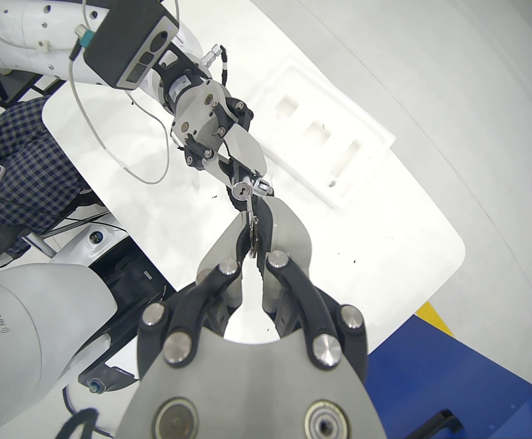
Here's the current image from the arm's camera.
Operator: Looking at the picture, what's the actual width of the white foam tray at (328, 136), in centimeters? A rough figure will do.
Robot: 22 centimeters
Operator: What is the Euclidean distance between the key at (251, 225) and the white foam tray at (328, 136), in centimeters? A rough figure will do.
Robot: 40 centimeters
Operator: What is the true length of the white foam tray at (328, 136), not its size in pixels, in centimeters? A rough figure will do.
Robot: 32 centimeters
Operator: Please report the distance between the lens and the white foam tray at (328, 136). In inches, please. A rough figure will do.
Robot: 17 inches
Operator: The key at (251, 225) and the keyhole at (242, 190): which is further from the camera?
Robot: The keyhole
